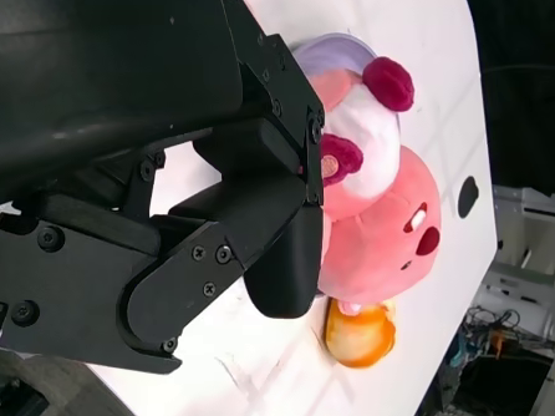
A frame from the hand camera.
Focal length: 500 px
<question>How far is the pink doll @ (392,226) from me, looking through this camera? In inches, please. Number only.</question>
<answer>12.7</answer>
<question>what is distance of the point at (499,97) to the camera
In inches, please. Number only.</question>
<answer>37.8</answer>
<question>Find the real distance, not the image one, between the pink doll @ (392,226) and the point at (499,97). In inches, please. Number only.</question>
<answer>29.7</answer>
